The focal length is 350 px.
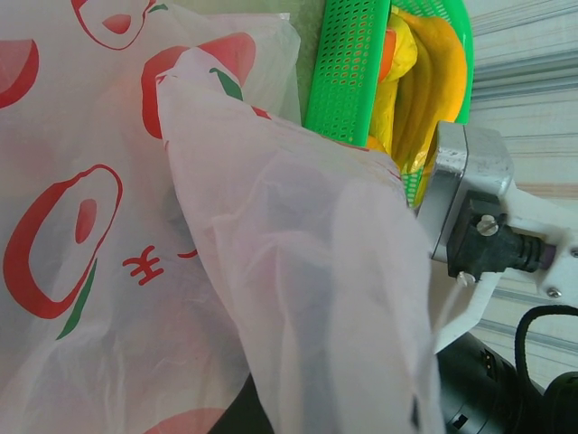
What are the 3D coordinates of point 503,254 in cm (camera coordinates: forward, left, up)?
(9.7, -6.1, -1.1)

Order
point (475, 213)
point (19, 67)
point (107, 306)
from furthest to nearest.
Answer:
point (107, 306) → point (19, 67) → point (475, 213)

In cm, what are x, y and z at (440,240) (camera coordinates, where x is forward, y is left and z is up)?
(11.7, -5.2, -0.9)

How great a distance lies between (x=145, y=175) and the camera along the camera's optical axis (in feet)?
0.808

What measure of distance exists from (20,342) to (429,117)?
43.9 cm

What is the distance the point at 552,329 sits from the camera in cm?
67.5

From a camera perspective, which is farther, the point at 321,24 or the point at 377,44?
the point at 321,24

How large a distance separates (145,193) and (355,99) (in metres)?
0.188

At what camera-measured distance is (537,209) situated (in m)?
0.098

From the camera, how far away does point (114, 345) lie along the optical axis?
0.226 m

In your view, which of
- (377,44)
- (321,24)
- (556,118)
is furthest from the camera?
(556,118)

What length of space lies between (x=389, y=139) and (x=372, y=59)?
0.160 meters

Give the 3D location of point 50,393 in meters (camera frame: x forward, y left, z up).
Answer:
(0.201, 0.136, -0.103)

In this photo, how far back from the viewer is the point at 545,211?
97 mm

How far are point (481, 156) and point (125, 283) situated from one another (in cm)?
22.2

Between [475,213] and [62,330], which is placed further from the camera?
[62,330]

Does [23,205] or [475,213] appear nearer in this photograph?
[475,213]

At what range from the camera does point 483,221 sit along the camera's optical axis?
9.7cm

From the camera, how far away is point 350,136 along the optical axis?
298 millimetres

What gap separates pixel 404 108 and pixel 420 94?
0.096 ft

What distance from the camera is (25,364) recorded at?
0.647 ft

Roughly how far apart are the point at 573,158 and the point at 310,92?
0.642 metres

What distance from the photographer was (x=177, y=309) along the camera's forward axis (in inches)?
9.89
